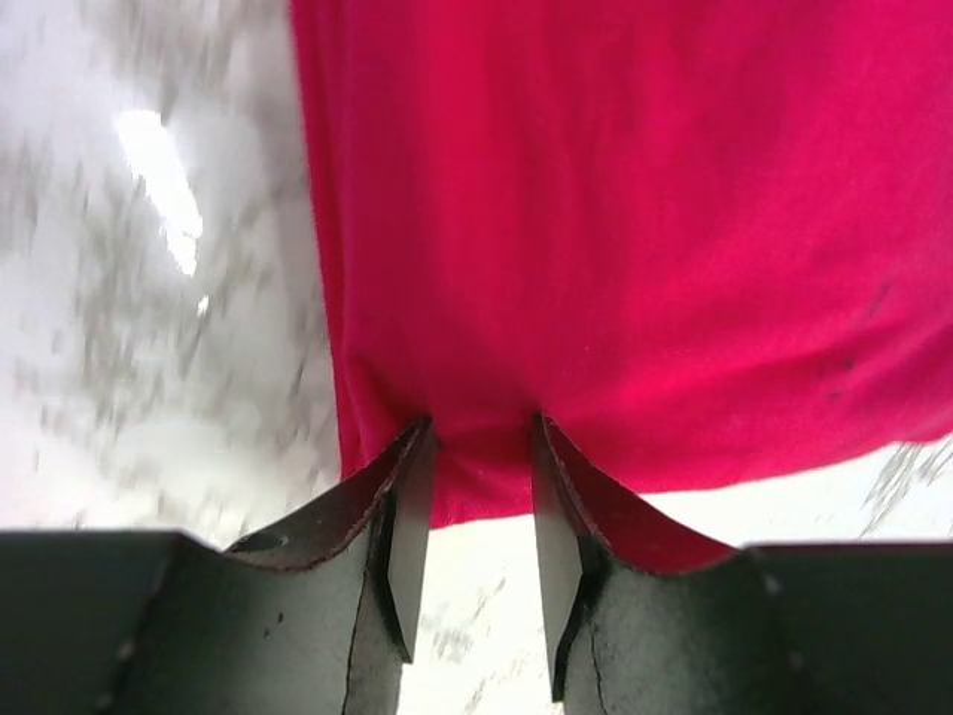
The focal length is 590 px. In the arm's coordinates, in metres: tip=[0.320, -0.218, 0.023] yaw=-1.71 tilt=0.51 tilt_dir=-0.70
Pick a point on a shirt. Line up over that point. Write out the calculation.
Shirt: pixel (626, 224)
Where the gripper would land: (477, 430)
Error right in the image ≈ 0.037 m
Error up in the image ≈ 0.050 m
Image right, in the arm's axes = (cos(yaw), sin(yaw)) = (cos(-1.71), sin(-1.71)) = (-0.139, -0.990)
Image up, in the arm's axes = (-sin(yaw), cos(yaw)) = (0.990, -0.139)
Move = error right × image right + error up × image up = 0.037 × (-0.139, -0.990) + 0.050 × (0.990, -0.139) = (0.044, -0.044) m
Target = tip + move = (0.320, -0.218) + (0.044, -0.044) = (0.364, -0.262) m
Length of the move = √(0.044² + (-0.044)²) = 0.062 m
Lined up already (within 0.02 m)? 0.062 ≥ 0.02, so no
